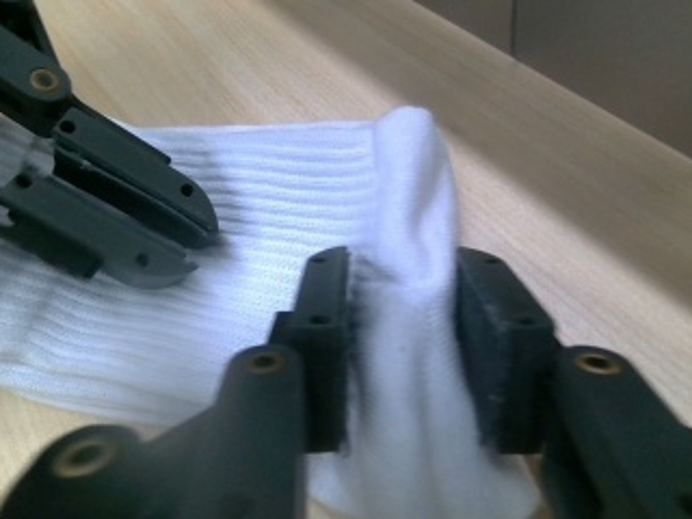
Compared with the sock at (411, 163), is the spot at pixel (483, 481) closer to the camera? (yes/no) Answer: yes
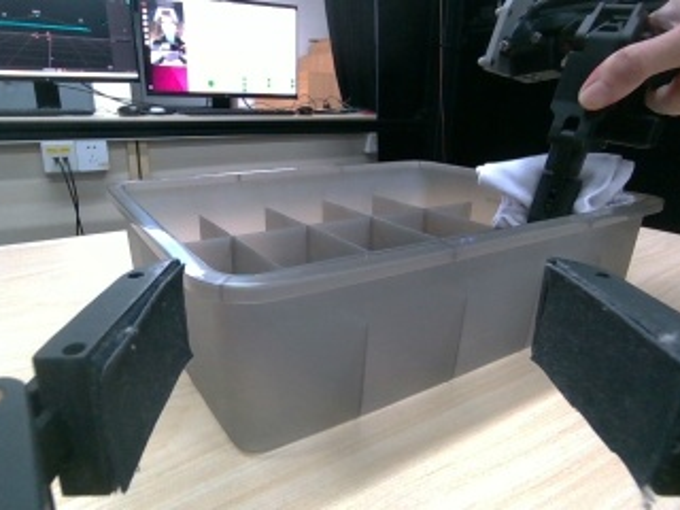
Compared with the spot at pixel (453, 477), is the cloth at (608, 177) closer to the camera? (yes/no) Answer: no
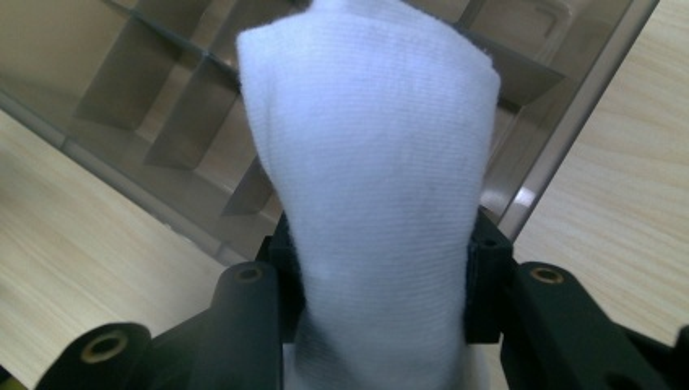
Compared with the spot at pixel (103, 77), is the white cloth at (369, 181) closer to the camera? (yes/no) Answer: yes
